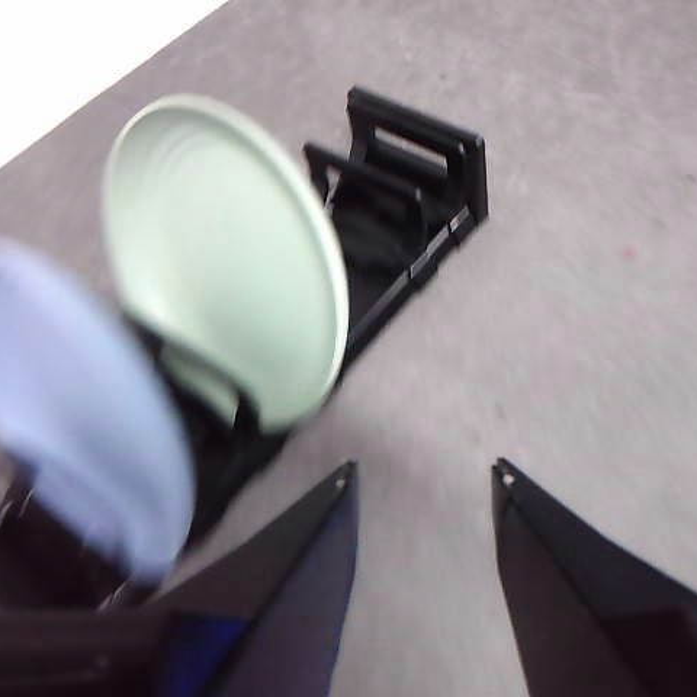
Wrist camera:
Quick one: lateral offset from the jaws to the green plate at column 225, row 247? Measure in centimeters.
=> 12.2 cm left
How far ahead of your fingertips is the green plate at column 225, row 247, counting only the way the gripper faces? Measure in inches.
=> Approximately 11.2 in
